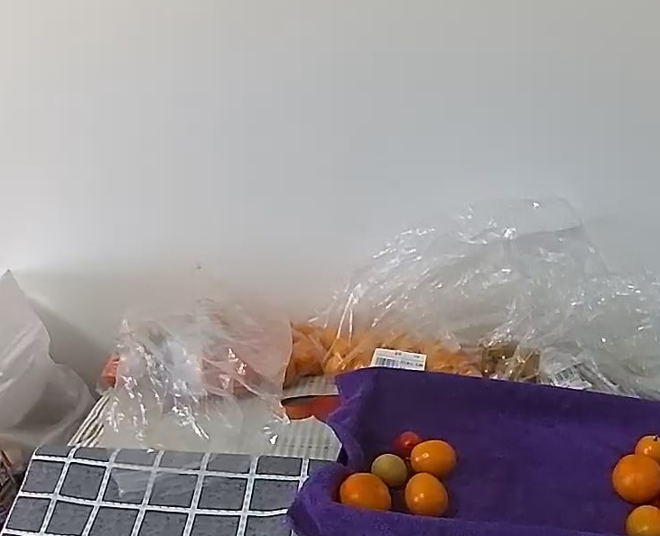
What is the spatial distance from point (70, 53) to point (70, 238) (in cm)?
24.1

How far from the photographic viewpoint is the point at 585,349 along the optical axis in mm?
539

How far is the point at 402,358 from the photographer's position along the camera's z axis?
554 millimetres

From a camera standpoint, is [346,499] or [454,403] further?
[454,403]

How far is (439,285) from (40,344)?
0.468m

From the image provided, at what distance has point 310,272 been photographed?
65.6cm

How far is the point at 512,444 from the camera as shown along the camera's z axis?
45.4 centimetres

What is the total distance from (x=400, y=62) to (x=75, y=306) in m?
0.502

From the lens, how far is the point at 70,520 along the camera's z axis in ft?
1.239

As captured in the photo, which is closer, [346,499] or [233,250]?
[346,499]

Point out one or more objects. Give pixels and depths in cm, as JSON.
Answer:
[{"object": "purple towel tray", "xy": [533, 474], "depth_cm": 41.2}]

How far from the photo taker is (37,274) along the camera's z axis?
701mm

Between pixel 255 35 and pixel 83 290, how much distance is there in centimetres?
37.9

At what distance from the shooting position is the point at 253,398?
48.2cm

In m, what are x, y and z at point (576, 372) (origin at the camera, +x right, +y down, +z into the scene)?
(0.250, 0.100, 0.519)

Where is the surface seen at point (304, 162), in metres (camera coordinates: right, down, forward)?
(-0.032, -0.121, 0.628)

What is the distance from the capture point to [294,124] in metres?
0.619

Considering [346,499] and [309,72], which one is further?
[309,72]
